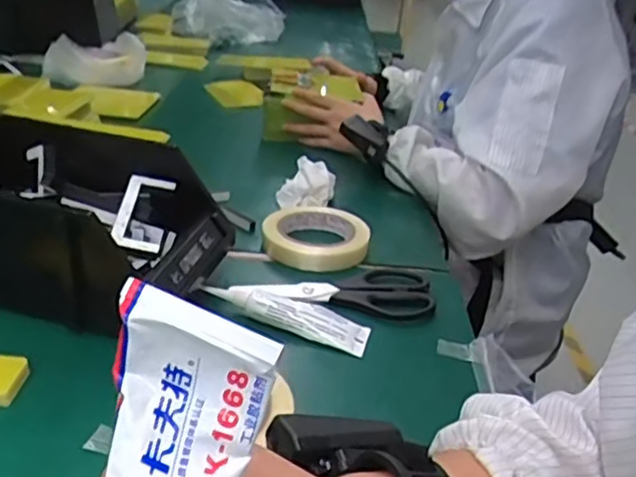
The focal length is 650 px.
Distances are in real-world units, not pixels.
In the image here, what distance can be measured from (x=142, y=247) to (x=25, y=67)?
2.679 feet

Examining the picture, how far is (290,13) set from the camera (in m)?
1.654

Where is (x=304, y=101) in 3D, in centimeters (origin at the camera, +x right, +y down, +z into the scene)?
(-1.9, -20.2, 96.3)

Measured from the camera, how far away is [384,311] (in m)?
0.600

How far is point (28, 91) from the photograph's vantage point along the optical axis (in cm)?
93.0

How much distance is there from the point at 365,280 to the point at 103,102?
0.689 m

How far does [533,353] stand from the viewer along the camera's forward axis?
1012 millimetres

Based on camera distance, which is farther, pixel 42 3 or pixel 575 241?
pixel 42 3

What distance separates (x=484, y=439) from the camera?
0.358 m

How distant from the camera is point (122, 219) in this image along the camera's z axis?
0.548 meters

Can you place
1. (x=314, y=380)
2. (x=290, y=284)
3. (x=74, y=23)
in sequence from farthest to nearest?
1. (x=74, y=23)
2. (x=290, y=284)
3. (x=314, y=380)

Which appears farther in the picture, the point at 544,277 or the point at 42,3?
the point at 42,3

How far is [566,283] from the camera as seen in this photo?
3.263 ft

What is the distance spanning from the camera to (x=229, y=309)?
59.0cm

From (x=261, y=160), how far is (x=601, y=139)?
474 millimetres

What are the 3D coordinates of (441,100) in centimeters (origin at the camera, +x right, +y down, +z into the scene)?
(17.8, -19.9, 94.1)

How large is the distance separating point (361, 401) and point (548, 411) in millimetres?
185

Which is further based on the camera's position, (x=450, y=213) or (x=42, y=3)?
(x=42, y=3)

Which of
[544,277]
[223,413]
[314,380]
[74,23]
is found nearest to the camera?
[223,413]

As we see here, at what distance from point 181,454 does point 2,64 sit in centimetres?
115.0

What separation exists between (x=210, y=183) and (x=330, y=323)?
0.359m

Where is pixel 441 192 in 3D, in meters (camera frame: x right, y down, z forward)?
(0.150, -0.056, 0.796)

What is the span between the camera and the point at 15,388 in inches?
18.76
